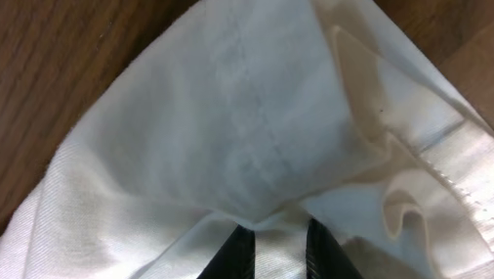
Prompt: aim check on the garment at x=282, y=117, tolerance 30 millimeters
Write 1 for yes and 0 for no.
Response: 0

